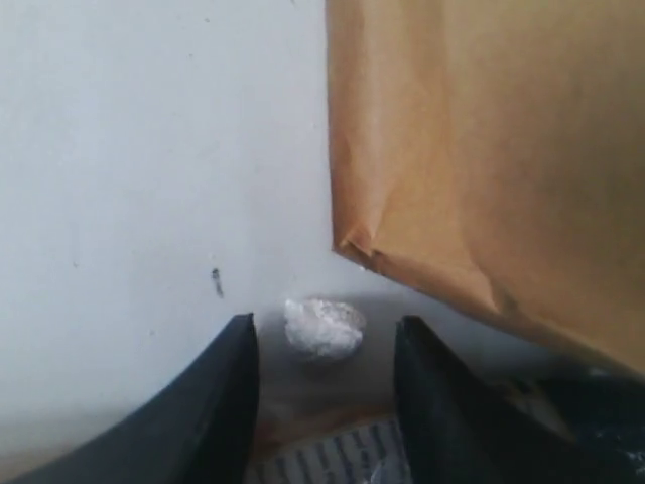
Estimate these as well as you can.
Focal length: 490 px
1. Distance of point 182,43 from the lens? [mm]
122mm.
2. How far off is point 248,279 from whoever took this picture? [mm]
126mm.
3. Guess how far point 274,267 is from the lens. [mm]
128mm.
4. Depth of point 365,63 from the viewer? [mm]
130mm.
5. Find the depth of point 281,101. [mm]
131mm.
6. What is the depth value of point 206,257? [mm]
122mm.
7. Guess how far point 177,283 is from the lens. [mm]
119mm.
